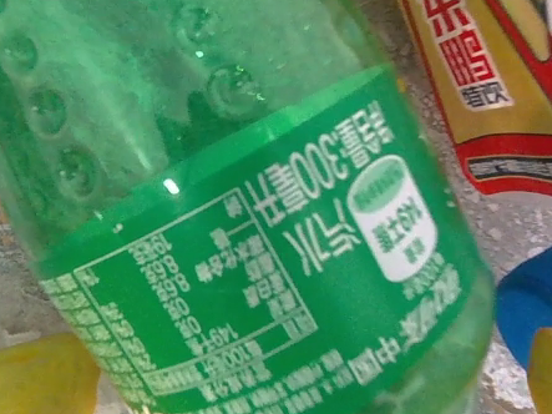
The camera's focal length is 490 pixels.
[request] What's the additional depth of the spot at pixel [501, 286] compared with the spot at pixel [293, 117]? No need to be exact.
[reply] approx. 0.06 m
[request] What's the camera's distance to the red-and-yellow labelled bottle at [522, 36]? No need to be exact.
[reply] approx. 0.08 m
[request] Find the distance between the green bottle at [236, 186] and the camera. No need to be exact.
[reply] approx. 0.05 m
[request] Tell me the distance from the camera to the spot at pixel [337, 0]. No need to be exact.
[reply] approx. 0.06 m
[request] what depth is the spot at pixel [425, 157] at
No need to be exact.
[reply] approx. 0.06 m
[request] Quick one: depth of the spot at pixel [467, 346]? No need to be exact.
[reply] approx. 0.06 m
